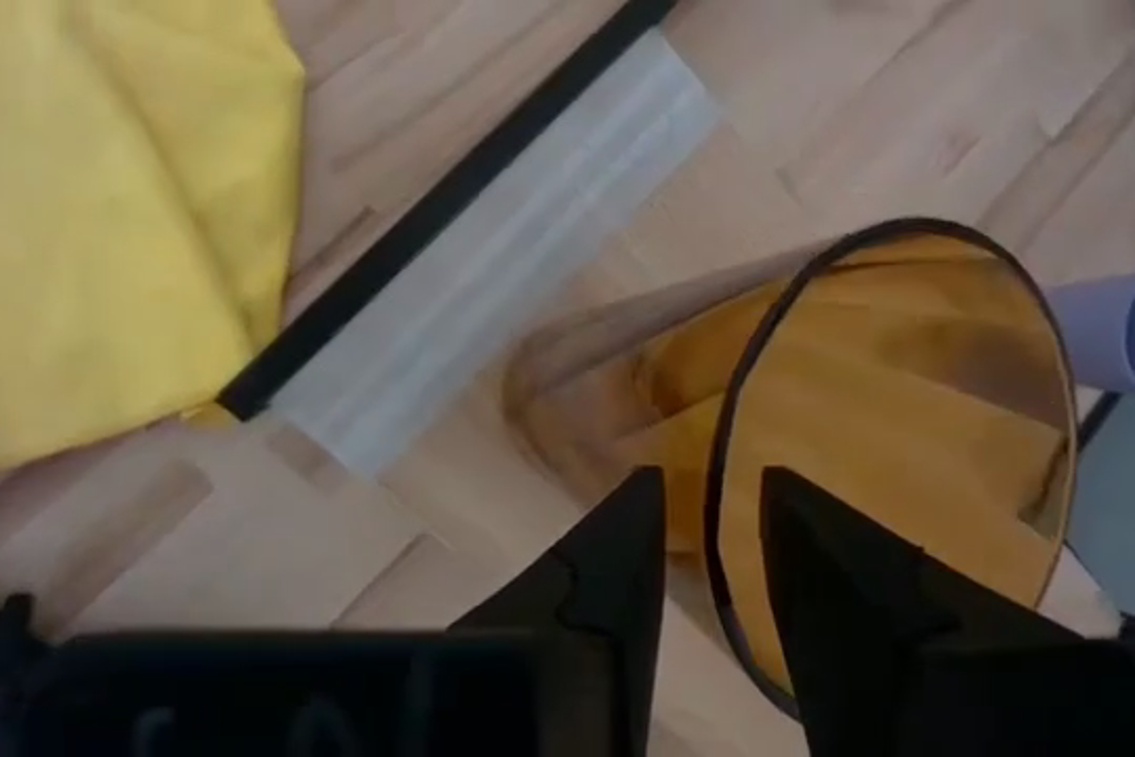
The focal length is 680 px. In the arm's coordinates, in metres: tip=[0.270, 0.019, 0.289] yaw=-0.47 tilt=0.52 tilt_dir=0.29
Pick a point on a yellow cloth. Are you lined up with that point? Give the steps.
Yellow cloth: at (139, 91)
Going straight down, the gripper lands at: (522, 438)
Error right in the image ≈ -0.153 m
Error up in the image ≈ 0.158 m
Image right, in the arm's axes = (cos(yaw), sin(yaw)) = (cos(-0.47), sin(-0.47)) = (0.892, -0.453)
Image up, in the arm's axes = (-sin(yaw), cos(yaw)) = (0.453, 0.892)
Move = error right * image right + error up * image up = -0.153 * (0.892, -0.453) + 0.158 * (0.453, 0.892) = (-0.065, 0.210) m
Target = tip + move = (0.270, 0.019) + (-0.065, 0.210) = (0.205, 0.229) m
Distance to move = sqrt((-0.065)^2 + 0.210^2) = 0.220 m
Lined up (within 0.02 m)? 0.220 >= 0.02, so no
